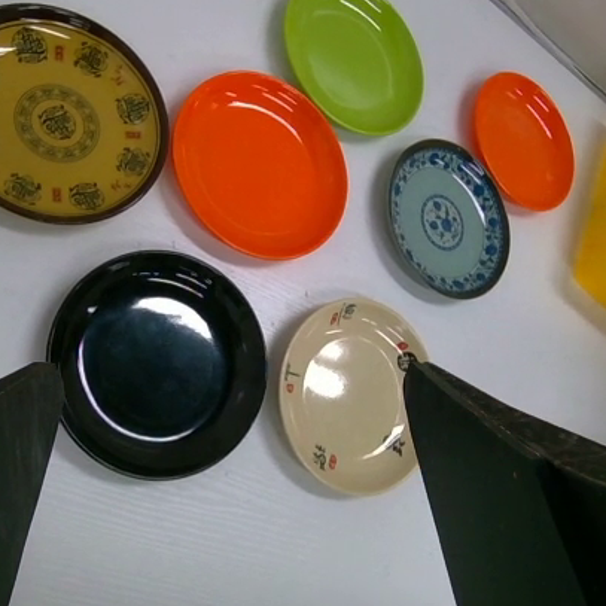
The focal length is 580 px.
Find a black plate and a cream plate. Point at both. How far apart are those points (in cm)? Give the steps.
Black plate: at (157, 346), depth: about 39.2 cm
Cream plate: at (346, 361), depth: about 46.4 cm
Gap across the image: about 13.9 cm
Depth gap = 46.4 - 39.2 = 7.2 cm
Straight-line distance = sqrt(gap across the image^2 + depth gap^2) = sqrt(13.9^2 + 7.2^2) = 15.7 cm
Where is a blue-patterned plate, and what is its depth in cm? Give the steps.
Pixel: (445, 206)
Edge pixels: (422, 141), (473, 297)
Apparent size = sqrt((473 - 422)^2 + (297 - 141)^2) = 164 px
True size: about 15.0 cm
Depth = focal length * true size / apparent size = 580 * 15.0 / 164 = 53.0 cm
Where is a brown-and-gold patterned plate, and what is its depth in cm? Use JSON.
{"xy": [48, 112], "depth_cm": 38.2}
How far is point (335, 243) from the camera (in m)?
0.479
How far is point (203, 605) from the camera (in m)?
0.383
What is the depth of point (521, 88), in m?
0.612
